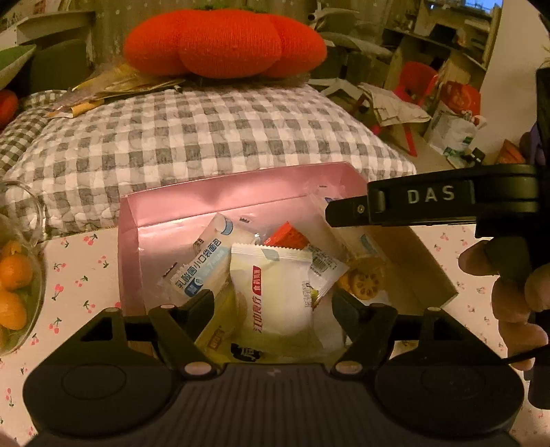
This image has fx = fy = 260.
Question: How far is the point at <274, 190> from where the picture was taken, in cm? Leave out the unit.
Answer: 27.8

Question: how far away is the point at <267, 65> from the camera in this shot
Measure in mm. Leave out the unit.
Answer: 309

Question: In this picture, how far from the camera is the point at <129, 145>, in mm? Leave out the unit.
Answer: 228

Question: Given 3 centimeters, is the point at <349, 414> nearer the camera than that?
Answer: no

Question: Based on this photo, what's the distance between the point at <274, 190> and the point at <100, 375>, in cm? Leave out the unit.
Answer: 25.0

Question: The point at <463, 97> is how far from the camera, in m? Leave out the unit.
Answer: 1.031

